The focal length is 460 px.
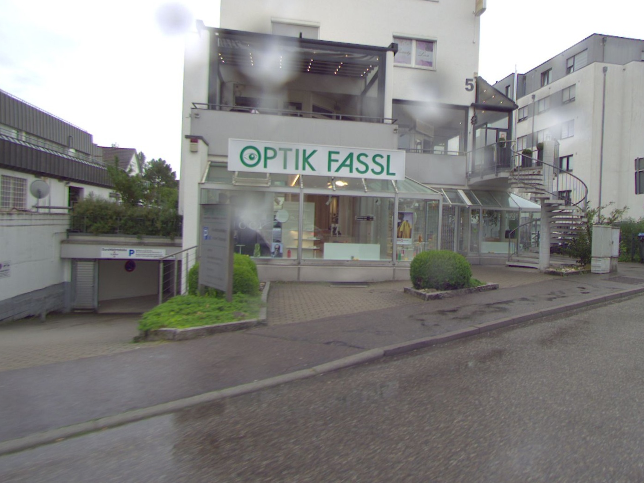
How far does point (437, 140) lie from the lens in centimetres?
2278

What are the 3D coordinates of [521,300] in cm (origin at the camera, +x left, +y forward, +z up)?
(-396, 888, -113)

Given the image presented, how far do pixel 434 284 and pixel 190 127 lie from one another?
8.10 m

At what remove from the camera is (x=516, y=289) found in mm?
10235

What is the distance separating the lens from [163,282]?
8.09 metres

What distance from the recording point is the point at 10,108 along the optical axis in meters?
33.4

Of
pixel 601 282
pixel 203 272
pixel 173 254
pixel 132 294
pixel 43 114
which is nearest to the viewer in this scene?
pixel 203 272

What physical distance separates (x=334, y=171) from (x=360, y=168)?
75 centimetres

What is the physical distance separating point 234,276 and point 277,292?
1726 mm

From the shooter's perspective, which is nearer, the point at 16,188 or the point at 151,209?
the point at 151,209

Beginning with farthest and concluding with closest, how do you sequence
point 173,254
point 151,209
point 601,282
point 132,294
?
point 132,294, point 151,209, point 601,282, point 173,254

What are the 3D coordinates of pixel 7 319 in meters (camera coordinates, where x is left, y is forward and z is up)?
(10.15, 16.14, -2.42)

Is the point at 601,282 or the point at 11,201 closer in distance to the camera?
the point at 601,282

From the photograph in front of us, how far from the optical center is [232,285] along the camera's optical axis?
7265 millimetres

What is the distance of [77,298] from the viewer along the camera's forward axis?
809 inches

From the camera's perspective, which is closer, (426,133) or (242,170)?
(242,170)

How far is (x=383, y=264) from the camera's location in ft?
42.2

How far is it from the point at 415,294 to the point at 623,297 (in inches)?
200

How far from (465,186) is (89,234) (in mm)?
16148

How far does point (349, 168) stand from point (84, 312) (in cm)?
1421

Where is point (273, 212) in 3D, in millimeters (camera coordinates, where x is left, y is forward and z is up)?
(1413, 13957, 835)

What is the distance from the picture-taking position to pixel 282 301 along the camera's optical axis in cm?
865

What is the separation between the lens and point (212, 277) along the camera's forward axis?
7.77 meters
